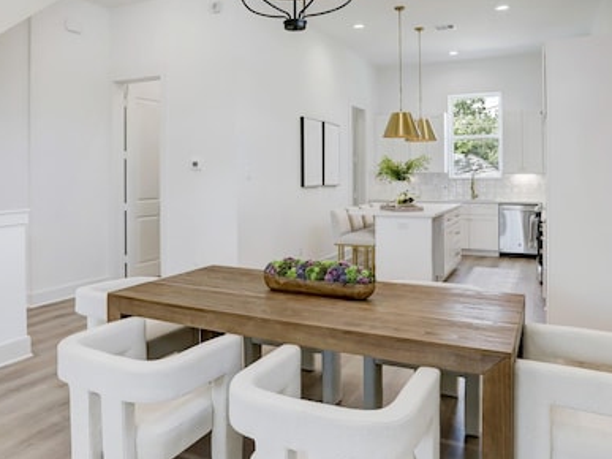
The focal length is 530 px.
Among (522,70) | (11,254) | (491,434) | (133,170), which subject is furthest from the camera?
(522,70)

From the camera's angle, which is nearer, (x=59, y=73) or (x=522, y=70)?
(x=59, y=73)

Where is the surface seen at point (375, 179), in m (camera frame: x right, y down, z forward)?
(1.18, -0.87, 9.23)

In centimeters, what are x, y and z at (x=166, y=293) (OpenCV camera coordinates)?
(-63, 28, 238)

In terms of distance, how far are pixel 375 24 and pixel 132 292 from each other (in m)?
5.20

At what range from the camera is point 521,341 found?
2.14 m

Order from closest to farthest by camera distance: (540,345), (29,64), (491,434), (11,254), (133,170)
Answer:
(491,434) → (540,345) → (11,254) → (29,64) → (133,170)

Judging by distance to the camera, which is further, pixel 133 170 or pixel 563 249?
pixel 133 170

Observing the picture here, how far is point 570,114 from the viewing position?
377 centimetres

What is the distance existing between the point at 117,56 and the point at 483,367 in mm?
5079

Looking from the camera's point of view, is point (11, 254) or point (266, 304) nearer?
point (266, 304)

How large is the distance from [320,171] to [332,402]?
14.5ft

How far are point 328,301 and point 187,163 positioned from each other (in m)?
3.39

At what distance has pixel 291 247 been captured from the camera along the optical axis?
6266 millimetres

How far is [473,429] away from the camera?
268 cm

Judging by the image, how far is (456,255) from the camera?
723cm

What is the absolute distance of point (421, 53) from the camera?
8087 millimetres

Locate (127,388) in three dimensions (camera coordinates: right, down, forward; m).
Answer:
(-0.56, 0.49, 1.66)

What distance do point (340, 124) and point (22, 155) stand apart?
4.36 m

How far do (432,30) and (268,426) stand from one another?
6431 millimetres

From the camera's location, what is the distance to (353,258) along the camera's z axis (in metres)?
6.58

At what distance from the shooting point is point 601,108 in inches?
145

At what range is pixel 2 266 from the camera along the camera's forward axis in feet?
11.1
